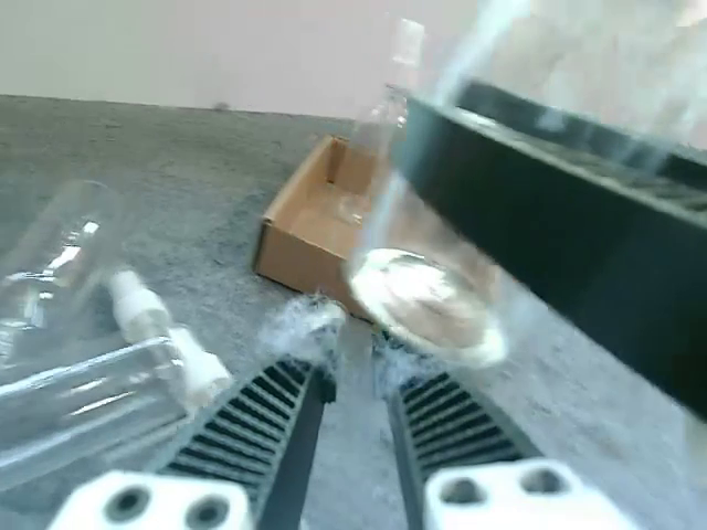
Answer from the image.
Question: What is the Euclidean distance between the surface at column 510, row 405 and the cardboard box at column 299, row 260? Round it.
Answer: Somewhere around 6 inches.

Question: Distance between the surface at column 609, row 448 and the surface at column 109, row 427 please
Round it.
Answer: Around 11 inches, point to point.

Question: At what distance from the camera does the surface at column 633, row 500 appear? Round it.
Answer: Approximately 11 inches.

